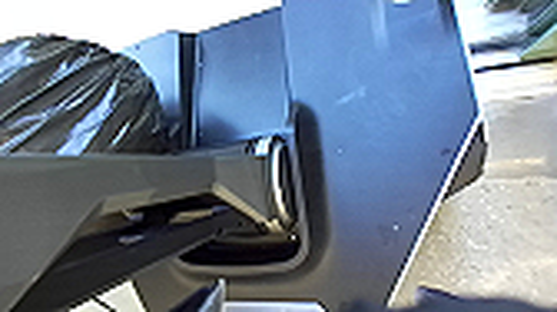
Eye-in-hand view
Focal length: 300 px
> Estimate depth: the surface at x=449, y=48. (Unit: centimetres) Just the number.
37.2
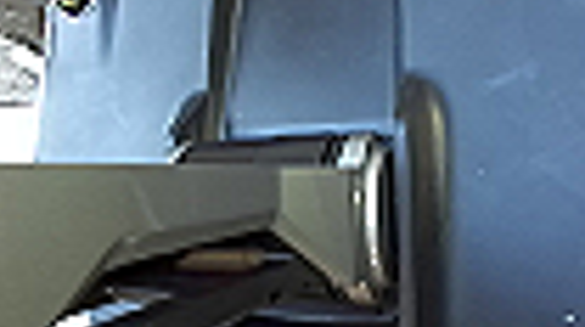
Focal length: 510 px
> Estimate depth: the surface at x=357, y=211. (Unit: centimetres) Just the number.
33.0
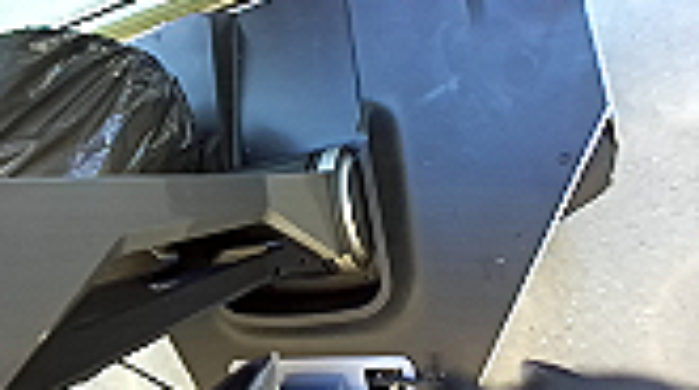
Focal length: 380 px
> Estimate depth: the surface at x=506, y=286. (Unit: centimetres) Just the number.
36.5
